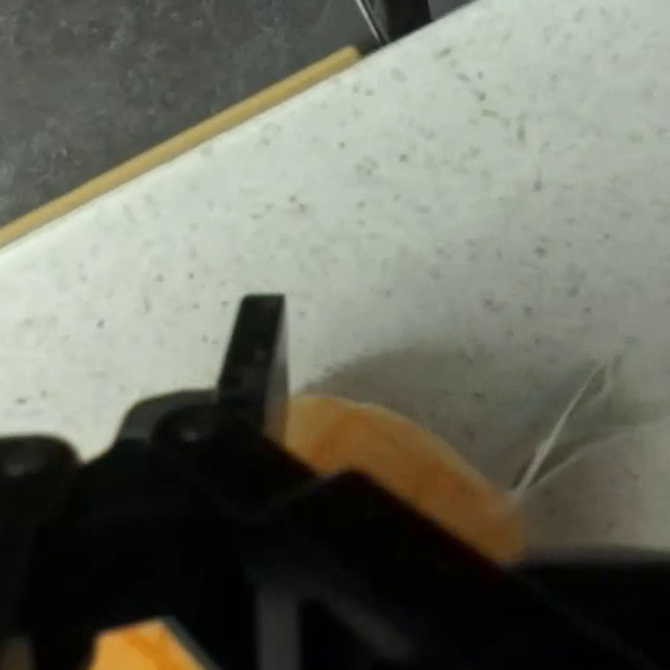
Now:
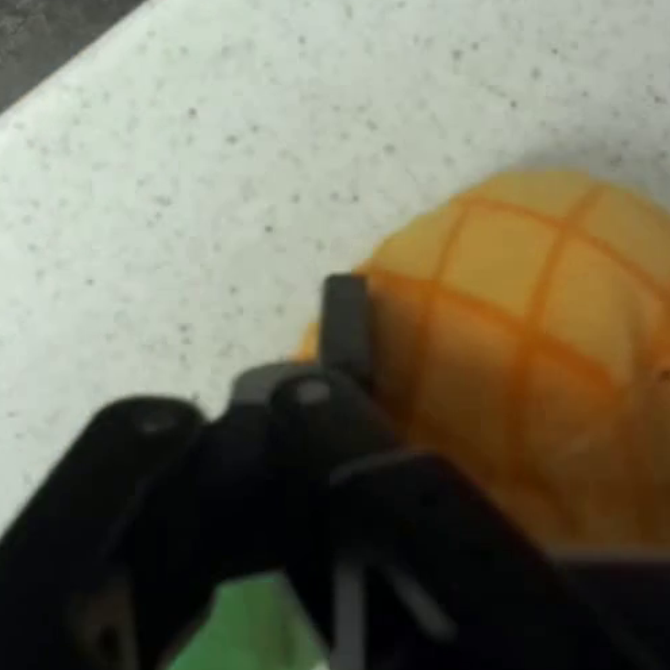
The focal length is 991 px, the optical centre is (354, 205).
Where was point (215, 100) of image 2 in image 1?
[13, 364]
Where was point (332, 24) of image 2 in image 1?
[132, 314]
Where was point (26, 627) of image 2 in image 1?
on the gripper
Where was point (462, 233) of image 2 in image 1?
hidden
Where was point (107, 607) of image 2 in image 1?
on the gripper
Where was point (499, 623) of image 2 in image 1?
on the gripper
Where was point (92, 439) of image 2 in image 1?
on the gripper
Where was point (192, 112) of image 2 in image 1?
out of view
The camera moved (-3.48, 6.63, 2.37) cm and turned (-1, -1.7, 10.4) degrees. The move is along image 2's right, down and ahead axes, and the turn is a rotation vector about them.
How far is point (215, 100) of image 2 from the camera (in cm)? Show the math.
Match in image 1: (13, 364)
Lens distortion: small
Corrected for the turn = (13, 364) rotated by (1, 1.7, -10.4) degrees = (79, 401)
Shift in y = 401 - 100 = 301 px
Pixels from centre = 401 - 205 = 196 px
Depth = (focal length * move down - pixels from centre * move ahead) / shift = (991 * 6.63 - 196 * 2.37) / 301 = (6570.33 - 464.52) / 301 = 6105.81 / 301 = 20.3 cm
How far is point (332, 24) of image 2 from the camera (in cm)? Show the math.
Match in image 1: (132, 314)
Lens distortion: small
Corrected for the turn = (132, 314) rotated by (1, 1.7, -10.4) degrees = (184, 331)
Shift in y = 331 - 24 = 307 px
Pixels from centre = 331 - 205 = 126 px
Depth = (focal length * move down - pixels from centre * move ahead) / shift = (991 * 6.63 - 126 * 2.37) / 307 = (6570.33 - 298.62) / 307 = 6271.71 / 307 = 20.4 cm
